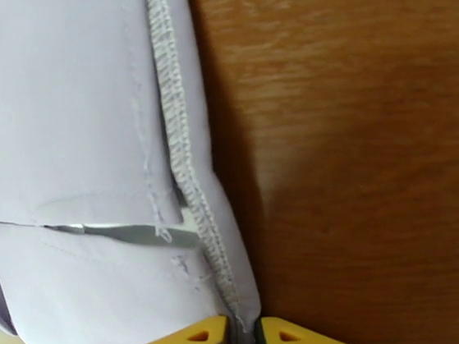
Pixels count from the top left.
shift to point the fingers at the fabric at pixel <52, 137>	Left: 2.7 inches and up: 1.6 inches
TCP to the fabric at pixel <52, 137> along tool axis	1.3 inches
